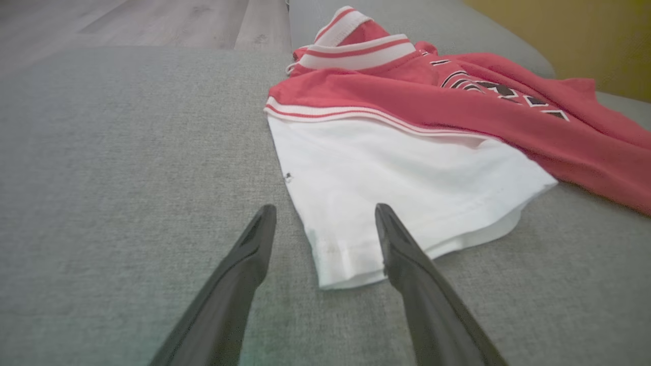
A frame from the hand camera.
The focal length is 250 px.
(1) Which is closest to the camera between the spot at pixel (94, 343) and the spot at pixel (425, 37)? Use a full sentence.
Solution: Of the spot at pixel (94, 343) and the spot at pixel (425, 37), the shallower in depth is the spot at pixel (94, 343).
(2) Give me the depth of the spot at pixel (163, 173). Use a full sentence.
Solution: In this image, the depth of the spot at pixel (163, 173) is roughly 130 mm.
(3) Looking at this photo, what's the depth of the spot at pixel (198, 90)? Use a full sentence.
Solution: From the lens, the spot at pixel (198, 90) is about 191 mm away.
